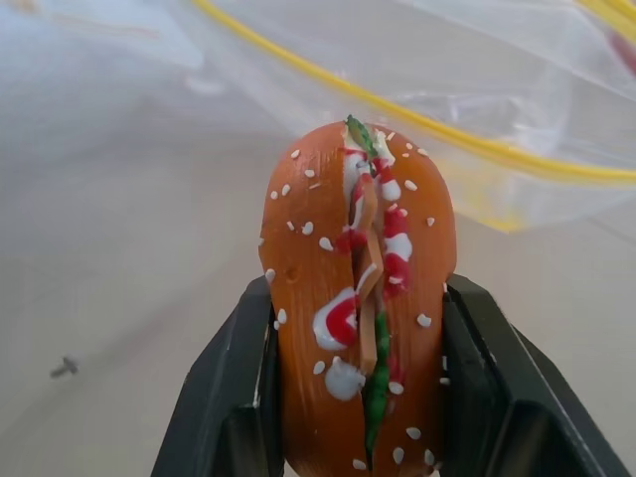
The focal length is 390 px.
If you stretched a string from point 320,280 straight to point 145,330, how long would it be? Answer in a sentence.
The straight-line distance between point 320,280 and point 145,330 is 94mm.
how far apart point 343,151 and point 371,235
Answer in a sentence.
distance from point 343,151 to point 371,235 is roughly 17mm
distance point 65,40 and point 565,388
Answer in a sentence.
As the crow flies, point 65,40 to point 565,388 is 291mm.
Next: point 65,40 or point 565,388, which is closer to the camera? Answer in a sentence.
Point 65,40 and point 565,388 differ in depth, and the closer of them is point 565,388.
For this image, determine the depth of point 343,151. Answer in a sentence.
The camera sees point 343,151 at a depth of 72mm.
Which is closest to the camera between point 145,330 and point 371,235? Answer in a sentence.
When point 145,330 and point 371,235 are compared by distance to the camera, the closer is point 371,235.
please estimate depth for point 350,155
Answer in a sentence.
Point 350,155 has a depth from the camera of 72mm.
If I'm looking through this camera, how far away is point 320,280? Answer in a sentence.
Point 320,280 is at a depth of 64mm.
